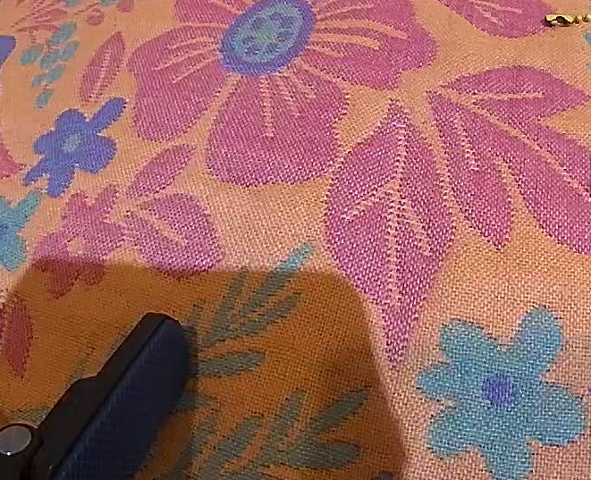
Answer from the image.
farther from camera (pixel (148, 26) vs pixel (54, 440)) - pixel (148, 26)
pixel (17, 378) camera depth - 125 mm
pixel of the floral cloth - (374, 155)
